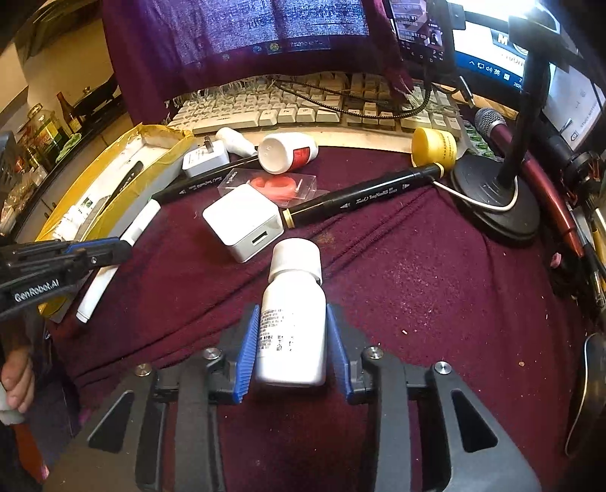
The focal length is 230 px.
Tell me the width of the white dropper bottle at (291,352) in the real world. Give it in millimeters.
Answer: ~31mm
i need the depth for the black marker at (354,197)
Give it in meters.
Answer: ~0.171m
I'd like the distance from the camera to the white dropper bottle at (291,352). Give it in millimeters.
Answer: ~92mm
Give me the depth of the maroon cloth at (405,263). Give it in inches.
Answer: ~5.7in
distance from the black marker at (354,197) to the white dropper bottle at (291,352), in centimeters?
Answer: ~12.4cm
